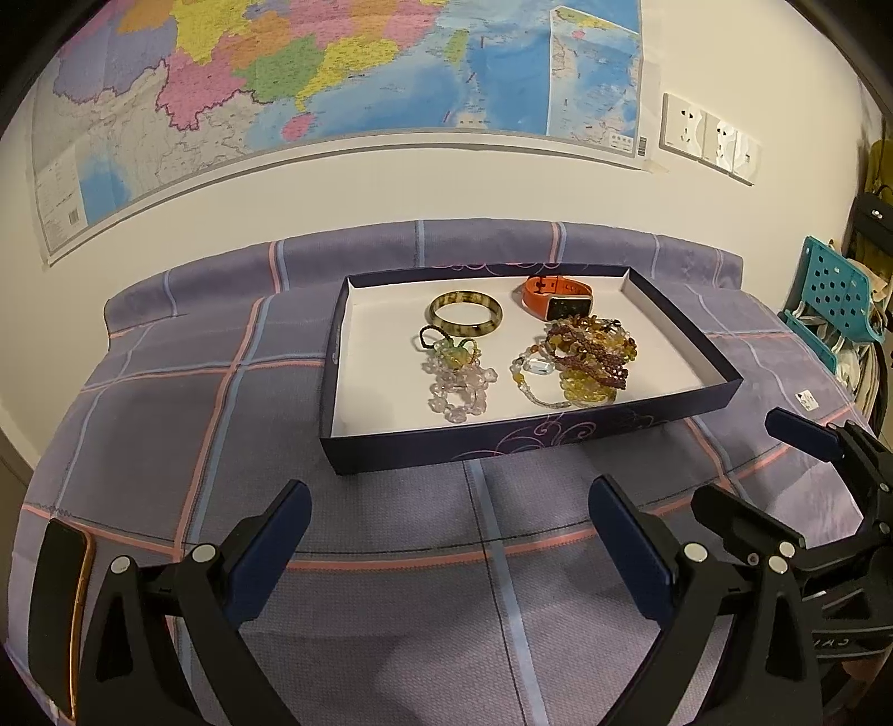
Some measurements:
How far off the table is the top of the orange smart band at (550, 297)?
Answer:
approximately 2.4 centimeters
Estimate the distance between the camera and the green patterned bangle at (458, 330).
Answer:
approximately 26.5 centimeters
